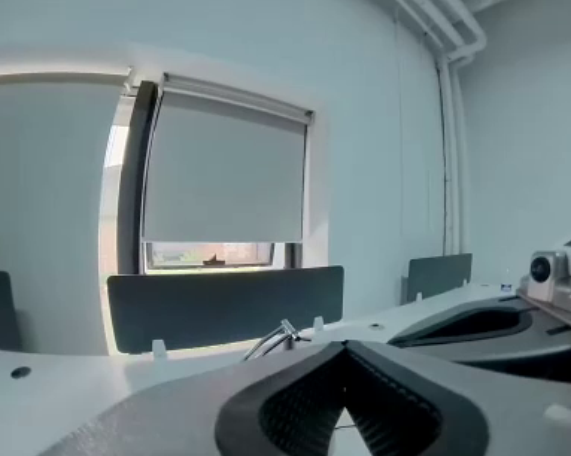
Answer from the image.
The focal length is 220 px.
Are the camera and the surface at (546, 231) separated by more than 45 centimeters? Yes
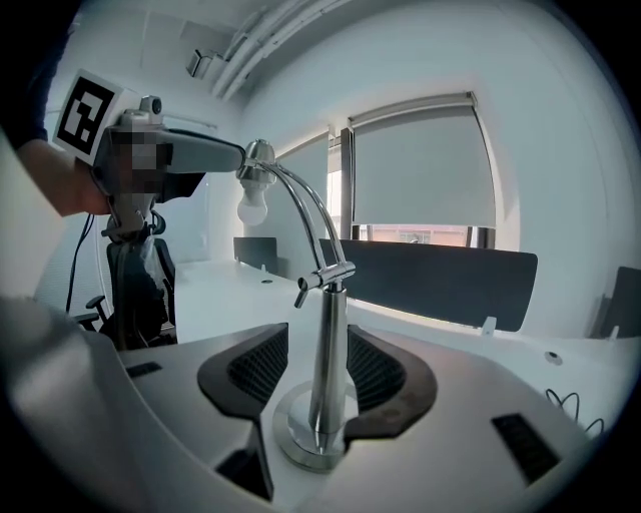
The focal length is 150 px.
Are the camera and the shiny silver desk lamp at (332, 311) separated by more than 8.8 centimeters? Yes
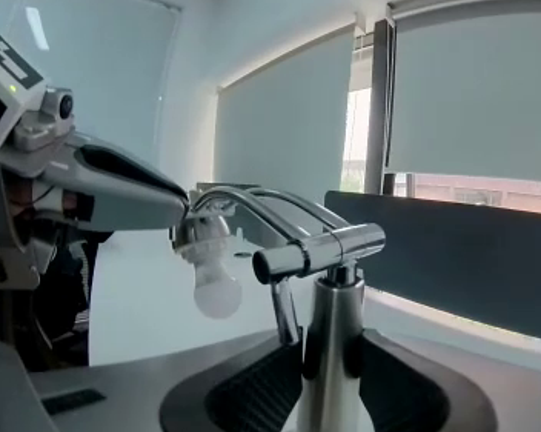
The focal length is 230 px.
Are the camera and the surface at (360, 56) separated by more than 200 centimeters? No
